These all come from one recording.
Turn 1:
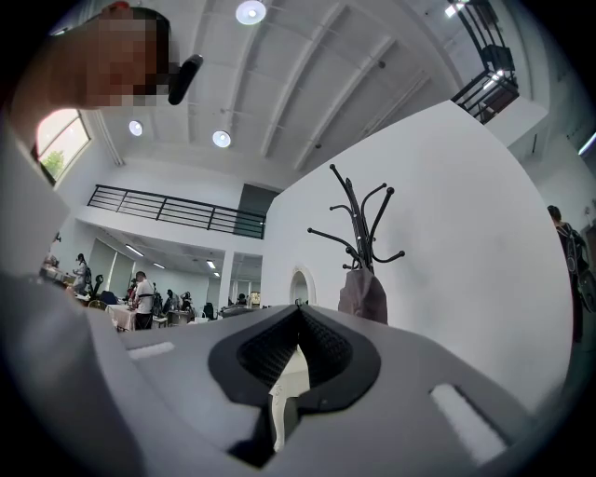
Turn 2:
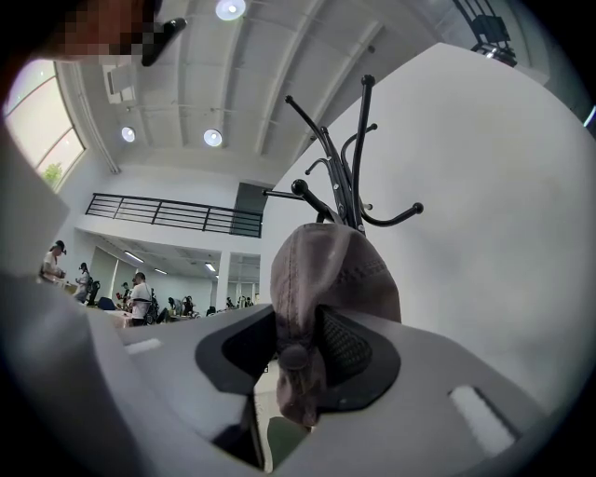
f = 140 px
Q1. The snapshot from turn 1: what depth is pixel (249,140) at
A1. Roughly 4.43 m from the viewpoint.

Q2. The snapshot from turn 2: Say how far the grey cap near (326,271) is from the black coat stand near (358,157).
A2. roughly 0.21 m

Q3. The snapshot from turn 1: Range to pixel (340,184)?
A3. The camera is 1.19 m from pixel (340,184).

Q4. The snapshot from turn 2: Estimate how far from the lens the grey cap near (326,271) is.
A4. Looks like 0.10 m.

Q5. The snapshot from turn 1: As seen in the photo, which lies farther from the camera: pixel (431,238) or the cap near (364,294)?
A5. Farther: pixel (431,238)

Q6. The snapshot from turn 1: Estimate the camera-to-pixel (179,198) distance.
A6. Pixel (179,198) sits about 3.42 m away.

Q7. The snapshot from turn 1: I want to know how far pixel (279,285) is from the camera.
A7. Looks like 2.09 m.

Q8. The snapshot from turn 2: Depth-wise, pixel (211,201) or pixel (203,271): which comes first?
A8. Going with pixel (211,201).

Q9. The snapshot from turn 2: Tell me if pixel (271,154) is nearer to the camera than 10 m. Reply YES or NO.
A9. YES

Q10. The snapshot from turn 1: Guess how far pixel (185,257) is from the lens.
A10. Close to 4.03 m.

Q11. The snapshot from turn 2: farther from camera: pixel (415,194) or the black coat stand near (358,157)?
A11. Pixel (415,194) is farther.

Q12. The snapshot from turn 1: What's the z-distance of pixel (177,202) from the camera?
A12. It's roughly 3.37 m from the lens.

